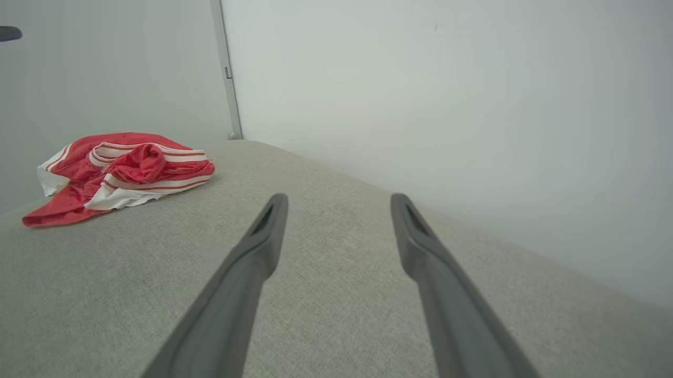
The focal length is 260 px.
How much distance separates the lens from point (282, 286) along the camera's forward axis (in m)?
0.243

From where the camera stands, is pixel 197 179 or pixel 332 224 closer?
pixel 332 224

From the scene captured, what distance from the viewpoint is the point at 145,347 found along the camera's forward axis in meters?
0.193

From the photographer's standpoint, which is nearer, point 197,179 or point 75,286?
point 75,286

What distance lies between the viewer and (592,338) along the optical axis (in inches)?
8.24

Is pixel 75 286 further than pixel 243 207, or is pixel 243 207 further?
pixel 243 207

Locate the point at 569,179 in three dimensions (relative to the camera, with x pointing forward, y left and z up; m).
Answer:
(0.390, -0.370, 0.010)

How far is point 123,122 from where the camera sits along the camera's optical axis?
0.675m

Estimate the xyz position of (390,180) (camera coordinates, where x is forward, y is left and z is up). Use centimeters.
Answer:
(60.7, -13.2, 1.3)

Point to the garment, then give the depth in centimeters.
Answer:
(121, 172), 33.6 centimeters

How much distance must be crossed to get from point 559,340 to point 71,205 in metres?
0.577

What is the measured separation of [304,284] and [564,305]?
260 millimetres

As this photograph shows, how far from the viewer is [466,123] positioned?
457mm

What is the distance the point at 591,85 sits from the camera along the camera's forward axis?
337 mm

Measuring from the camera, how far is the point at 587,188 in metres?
0.379

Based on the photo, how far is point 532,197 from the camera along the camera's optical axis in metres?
0.432

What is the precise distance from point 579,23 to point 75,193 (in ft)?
2.424

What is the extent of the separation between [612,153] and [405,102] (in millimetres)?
331
